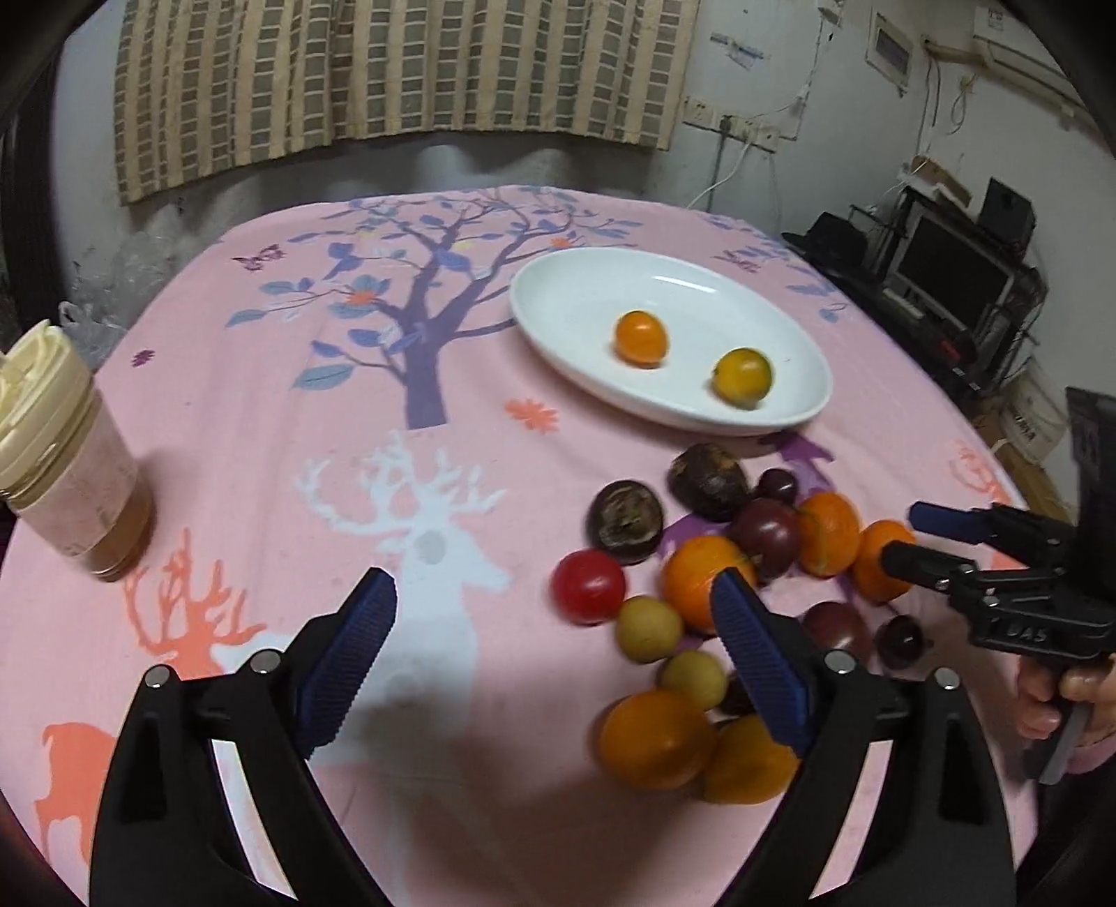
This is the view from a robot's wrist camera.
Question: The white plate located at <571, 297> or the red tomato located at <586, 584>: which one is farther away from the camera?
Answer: white plate

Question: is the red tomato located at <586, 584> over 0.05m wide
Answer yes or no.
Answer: No

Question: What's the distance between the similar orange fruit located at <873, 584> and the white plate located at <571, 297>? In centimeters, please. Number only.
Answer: 30.4

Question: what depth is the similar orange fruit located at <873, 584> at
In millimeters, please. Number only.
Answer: 175

